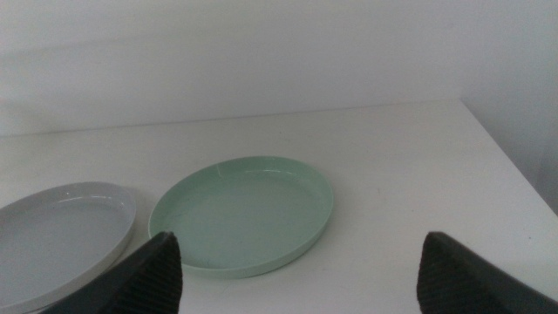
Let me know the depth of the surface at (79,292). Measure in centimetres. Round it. About 8 cm.
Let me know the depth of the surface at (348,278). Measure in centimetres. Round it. About 32 cm.
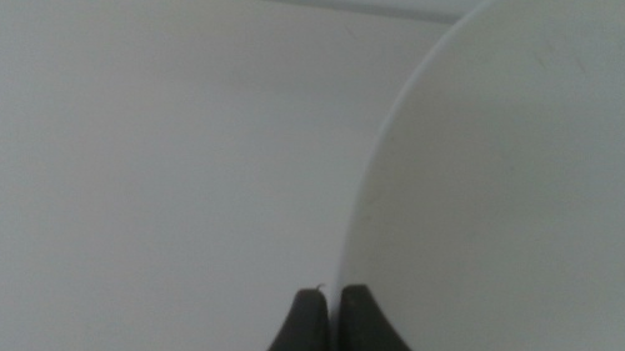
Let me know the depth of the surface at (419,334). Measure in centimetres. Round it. About 16 cm.
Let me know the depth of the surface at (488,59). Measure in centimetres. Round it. About 16 cm.
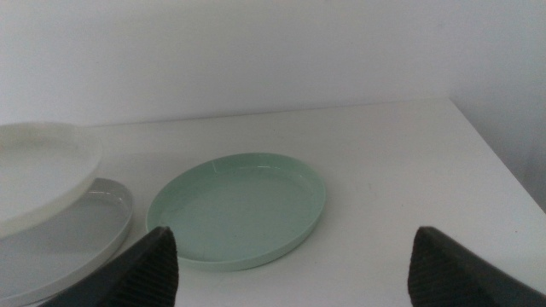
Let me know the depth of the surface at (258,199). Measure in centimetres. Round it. About 42 cm.
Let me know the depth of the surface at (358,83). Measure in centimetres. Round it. About 60 cm.
